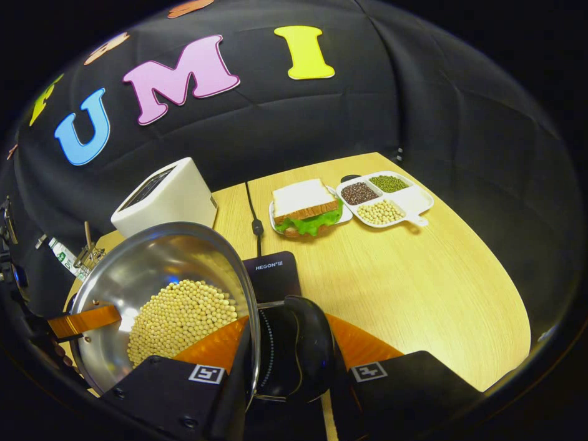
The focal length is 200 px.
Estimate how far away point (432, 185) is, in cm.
61.6
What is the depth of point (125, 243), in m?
0.190
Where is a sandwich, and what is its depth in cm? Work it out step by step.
Location: (307, 208)
Endpoints: (273, 209), (342, 206)
Apparent size = √((342 - 273)² + (209 - 206)²) = 69 px
Real size ≈ 10.7 cm
Depth = focal length · real size / apparent size = 200 · 10.7 / 69 = 31.0 cm
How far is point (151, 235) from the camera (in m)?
0.197
